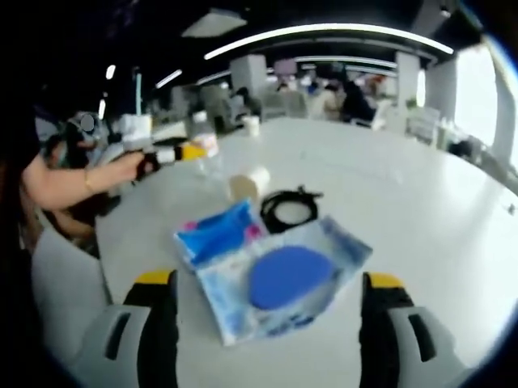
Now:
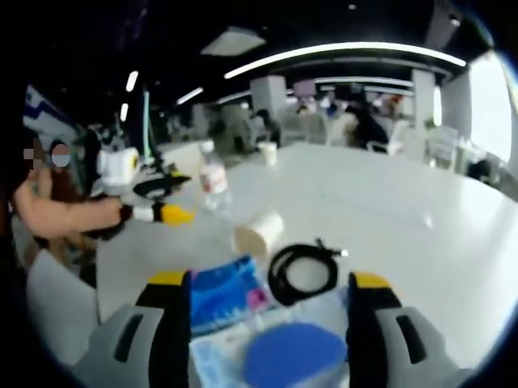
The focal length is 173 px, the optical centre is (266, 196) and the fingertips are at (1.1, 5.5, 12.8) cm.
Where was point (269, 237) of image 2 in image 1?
[259, 183]
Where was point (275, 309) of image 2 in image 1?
[269, 238]
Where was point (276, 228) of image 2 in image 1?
[264, 178]
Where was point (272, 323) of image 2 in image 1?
[268, 248]
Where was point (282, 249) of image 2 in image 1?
[270, 194]
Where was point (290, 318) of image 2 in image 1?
[283, 242]
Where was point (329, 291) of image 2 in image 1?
[312, 221]
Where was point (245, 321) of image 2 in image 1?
[245, 249]
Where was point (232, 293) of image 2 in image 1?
[231, 231]
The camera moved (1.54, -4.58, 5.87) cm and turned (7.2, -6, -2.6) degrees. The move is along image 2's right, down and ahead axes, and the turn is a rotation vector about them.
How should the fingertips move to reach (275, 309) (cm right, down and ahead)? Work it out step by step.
Same point in image 1: (269, 238)
Lens distortion: too large to triangulate
Estimated depth ≈ 17.1 cm
Right of the camera ≈ 1.1 cm
Down from the camera ≈ 13.3 cm
Offset = (right, down, depth) - fingertips = (1.1, 13.3, 17.1) - (1.1, 5.5, 12.8) = (0.0, 7.8, 4.3) cm
Would the fingertips close on that exact spot? no
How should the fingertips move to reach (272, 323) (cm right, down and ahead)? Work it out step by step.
Same point in image 1: (268, 248)
Lens distortion: too large to triangulate
Estimated depth ≈ 15.9 cm
Right of the camera ≈ 0.7 cm
Down from the camera ≈ 14.6 cm
Offset = (right, down, depth) - fingertips = (0.7, 14.6, 15.9) - (1.1, 5.5, 12.8) = (-0.4, 9.1, 3.1) cm
Would the fingertips close on that exact spot? no
